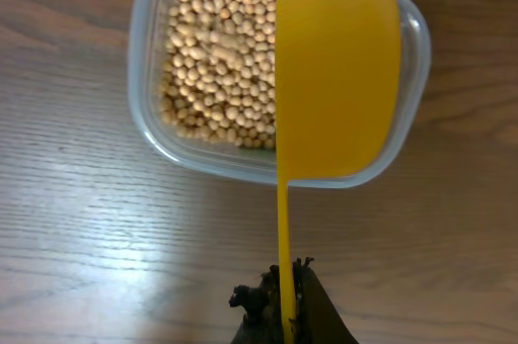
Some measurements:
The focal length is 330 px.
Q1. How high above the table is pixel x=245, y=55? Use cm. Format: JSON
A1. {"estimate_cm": 4.9}

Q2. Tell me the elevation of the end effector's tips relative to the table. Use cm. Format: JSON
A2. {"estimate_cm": 17.6}

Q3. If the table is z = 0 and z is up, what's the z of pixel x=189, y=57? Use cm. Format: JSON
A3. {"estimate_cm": 5.1}

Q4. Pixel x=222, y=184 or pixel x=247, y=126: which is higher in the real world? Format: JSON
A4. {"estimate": "pixel x=247, y=126"}

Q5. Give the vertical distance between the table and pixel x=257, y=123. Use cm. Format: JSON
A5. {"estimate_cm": 5.0}

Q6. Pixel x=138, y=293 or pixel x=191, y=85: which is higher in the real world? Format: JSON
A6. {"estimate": "pixel x=191, y=85"}

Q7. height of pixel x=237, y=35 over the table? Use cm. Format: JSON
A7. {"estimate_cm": 5.0}

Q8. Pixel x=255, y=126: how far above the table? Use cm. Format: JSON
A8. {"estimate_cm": 5.0}

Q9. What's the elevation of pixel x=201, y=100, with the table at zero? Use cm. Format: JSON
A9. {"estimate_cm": 5.2}

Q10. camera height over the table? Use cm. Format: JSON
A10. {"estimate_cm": 24.8}

